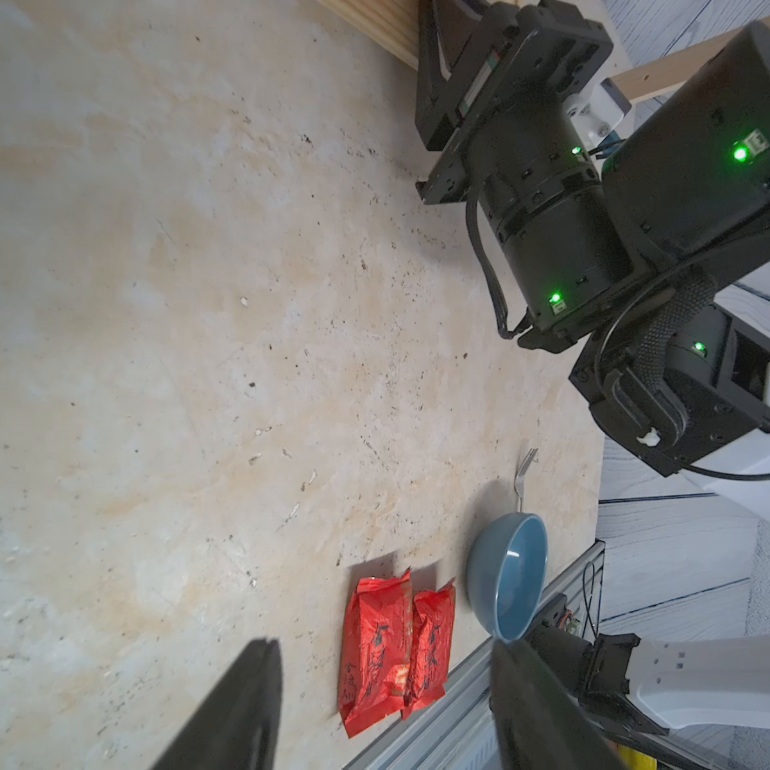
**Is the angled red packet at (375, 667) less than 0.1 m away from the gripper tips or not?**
no

